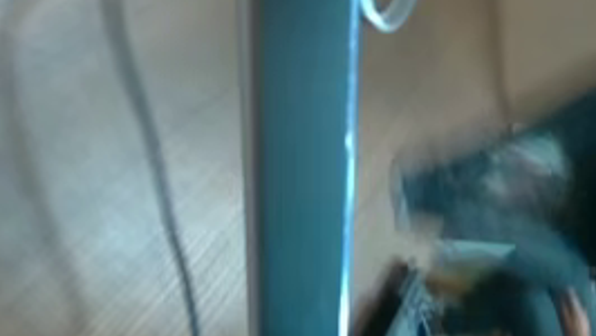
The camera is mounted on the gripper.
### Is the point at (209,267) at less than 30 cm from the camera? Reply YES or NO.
NO.

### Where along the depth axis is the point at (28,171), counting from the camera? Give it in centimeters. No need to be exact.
Around 29 cm.

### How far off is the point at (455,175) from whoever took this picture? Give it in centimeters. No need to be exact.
Around 22 cm.

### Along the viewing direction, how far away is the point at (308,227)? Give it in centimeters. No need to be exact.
Around 6 cm.

